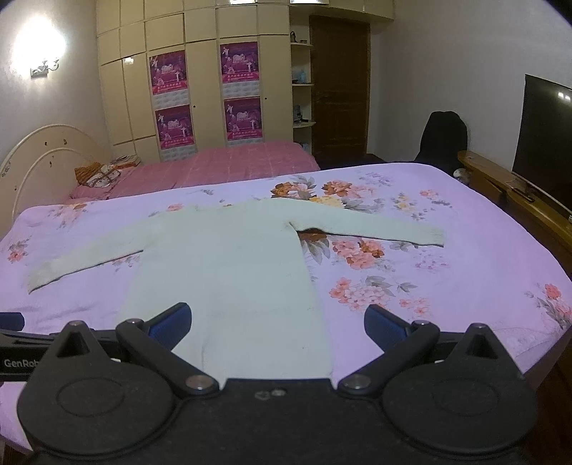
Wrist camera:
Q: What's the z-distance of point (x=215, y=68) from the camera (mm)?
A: The depth is 2279 millimeters.
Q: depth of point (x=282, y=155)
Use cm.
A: Looks like 205.5 centimeters.
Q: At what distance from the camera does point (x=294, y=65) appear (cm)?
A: That's 275.1 centimeters.
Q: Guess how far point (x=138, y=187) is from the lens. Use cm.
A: Approximately 179.2 centimeters.
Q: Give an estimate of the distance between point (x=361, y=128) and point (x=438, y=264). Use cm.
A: Best guess: 354.5 centimeters.
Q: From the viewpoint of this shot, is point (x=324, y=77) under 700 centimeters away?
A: Yes
